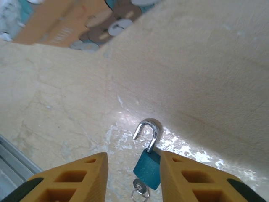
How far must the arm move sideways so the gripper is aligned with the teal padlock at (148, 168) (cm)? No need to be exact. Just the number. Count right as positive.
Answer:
1
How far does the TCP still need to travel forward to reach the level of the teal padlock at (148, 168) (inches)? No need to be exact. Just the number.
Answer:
1
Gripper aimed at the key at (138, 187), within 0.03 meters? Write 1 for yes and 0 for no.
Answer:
0
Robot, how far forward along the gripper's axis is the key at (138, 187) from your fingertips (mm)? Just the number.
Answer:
30
